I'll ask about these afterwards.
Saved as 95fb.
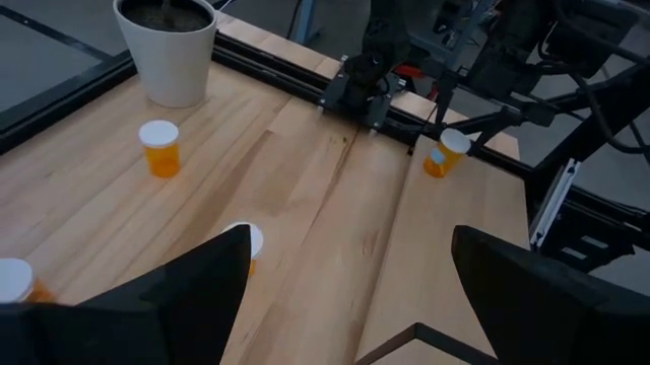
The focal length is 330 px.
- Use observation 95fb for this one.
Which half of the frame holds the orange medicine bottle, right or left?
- right
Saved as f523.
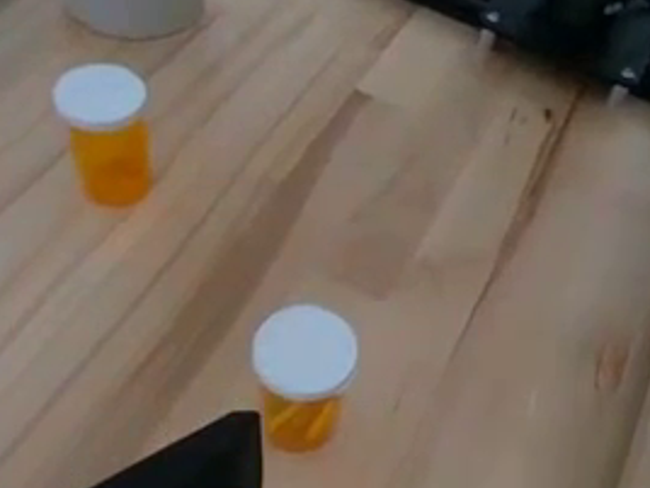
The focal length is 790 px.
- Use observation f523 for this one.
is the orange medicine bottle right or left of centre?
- left
